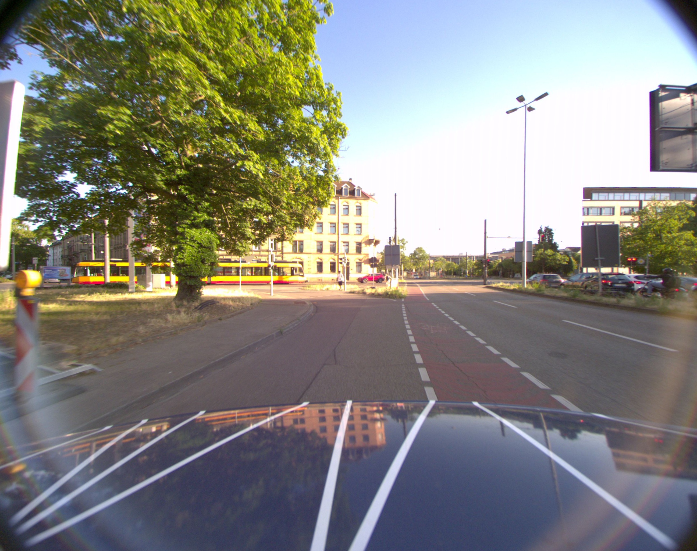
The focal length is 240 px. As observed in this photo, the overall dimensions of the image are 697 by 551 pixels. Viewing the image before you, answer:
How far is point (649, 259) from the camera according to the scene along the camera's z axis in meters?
26.9

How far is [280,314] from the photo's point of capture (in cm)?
995

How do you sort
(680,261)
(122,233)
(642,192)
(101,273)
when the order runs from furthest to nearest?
1. (642,192)
2. (680,261)
3. (101,273)
4. (122,233)

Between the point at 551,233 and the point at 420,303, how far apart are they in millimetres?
76090

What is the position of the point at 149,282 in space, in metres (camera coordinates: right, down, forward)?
(-14.79, 0.33, 18.03)

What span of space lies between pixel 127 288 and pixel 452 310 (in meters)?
23.7

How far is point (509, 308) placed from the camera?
1102 centimetres

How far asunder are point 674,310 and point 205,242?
1600cm

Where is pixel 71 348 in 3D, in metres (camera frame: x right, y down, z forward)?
(-5.03, 1.27, 4.42)

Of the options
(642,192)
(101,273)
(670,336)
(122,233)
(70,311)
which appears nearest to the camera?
(670,336)

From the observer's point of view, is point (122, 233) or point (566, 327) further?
point (122, 233)

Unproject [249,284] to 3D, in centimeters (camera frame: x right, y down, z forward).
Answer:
(-1382, 92, 3386)

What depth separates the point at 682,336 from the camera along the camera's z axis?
5.93m

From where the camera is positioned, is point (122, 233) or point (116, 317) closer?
point (116, 317)

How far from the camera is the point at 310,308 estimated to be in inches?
467

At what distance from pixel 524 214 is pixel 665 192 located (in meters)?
77.3

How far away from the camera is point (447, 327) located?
7.54 m

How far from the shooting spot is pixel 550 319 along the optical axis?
8441mm

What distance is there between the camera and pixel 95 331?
579cm

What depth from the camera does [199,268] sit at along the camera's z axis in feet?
28.7

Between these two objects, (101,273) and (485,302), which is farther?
(101,273)

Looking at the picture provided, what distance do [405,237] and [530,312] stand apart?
49695mm

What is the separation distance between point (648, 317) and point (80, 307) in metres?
20.7
